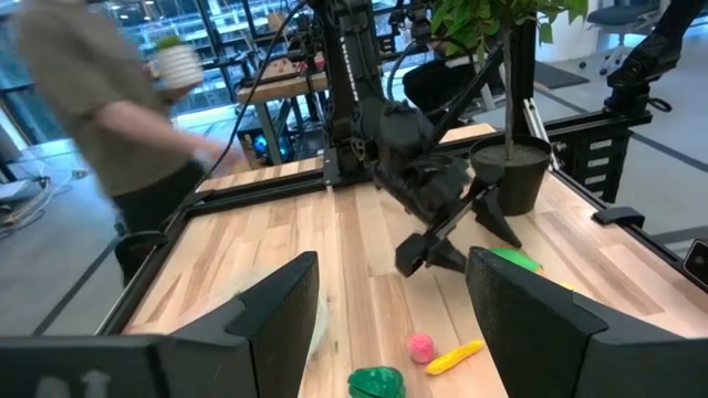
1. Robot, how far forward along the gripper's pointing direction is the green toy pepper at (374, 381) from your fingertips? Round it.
In the pointing direction, the distance still to close between the jaws and the green toy pepper at (374, 381) is 16 cm.
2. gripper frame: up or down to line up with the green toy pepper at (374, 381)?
In gripper coordinates, the vertical direction toward the green toy pepper at (374, 381) is down.
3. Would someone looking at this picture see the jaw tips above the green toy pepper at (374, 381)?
Yes.
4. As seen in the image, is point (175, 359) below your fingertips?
Yes.
